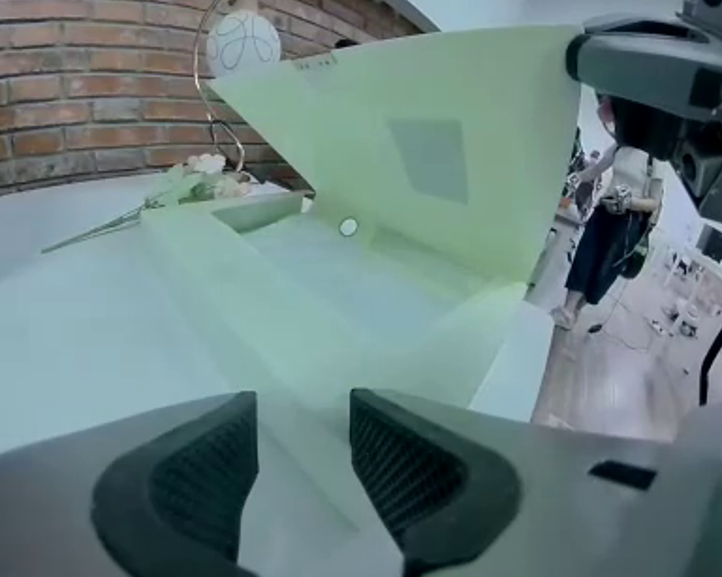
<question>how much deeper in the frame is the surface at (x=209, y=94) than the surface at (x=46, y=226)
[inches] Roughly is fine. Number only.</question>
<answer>12</answer>
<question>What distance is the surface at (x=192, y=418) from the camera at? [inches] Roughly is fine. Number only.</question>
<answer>3</answer>
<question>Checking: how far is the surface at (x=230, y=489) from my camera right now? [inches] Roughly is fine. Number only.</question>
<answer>4</answer>
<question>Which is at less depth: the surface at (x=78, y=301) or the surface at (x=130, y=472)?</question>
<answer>surface at (x=130, y=472)</answer>
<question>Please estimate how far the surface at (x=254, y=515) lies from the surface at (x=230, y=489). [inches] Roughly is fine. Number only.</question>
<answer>2</answer>
